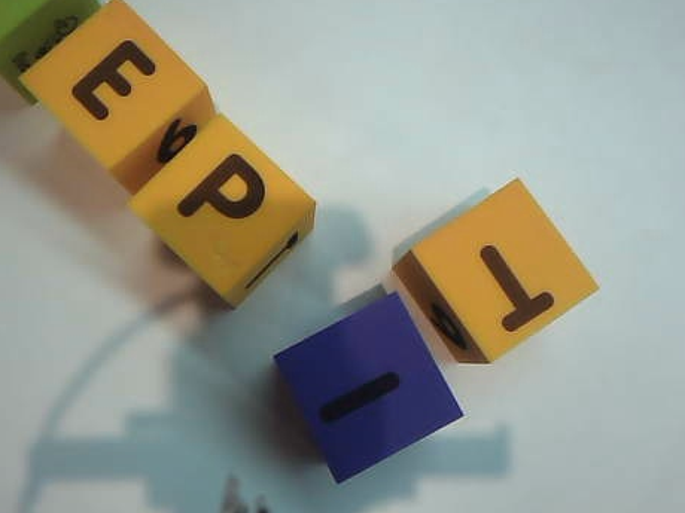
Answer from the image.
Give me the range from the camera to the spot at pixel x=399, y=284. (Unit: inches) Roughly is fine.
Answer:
around 12 in
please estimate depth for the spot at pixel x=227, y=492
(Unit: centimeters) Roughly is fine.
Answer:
around 28 cm
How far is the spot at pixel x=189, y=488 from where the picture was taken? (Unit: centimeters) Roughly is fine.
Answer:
around 28 cm
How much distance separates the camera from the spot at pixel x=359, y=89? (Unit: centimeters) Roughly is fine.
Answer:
around 31 cm
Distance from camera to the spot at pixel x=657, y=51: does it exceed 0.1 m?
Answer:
yes
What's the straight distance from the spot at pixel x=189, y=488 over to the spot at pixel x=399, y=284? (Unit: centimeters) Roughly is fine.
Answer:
around 12 cm
